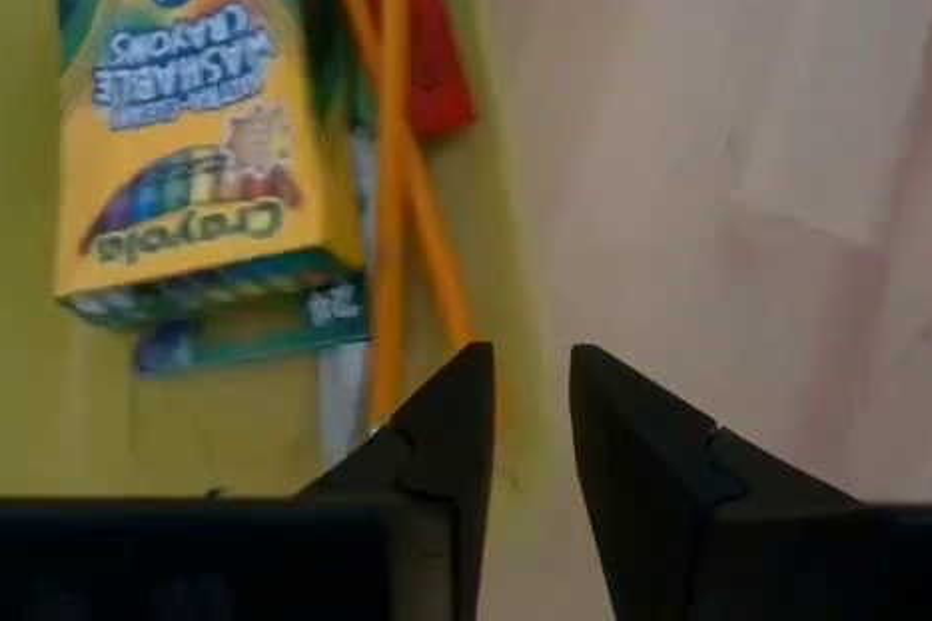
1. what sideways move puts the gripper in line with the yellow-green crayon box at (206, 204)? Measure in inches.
Looks like 3.0 in to the left.
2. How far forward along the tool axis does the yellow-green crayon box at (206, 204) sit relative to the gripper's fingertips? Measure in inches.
2.2 in forward.
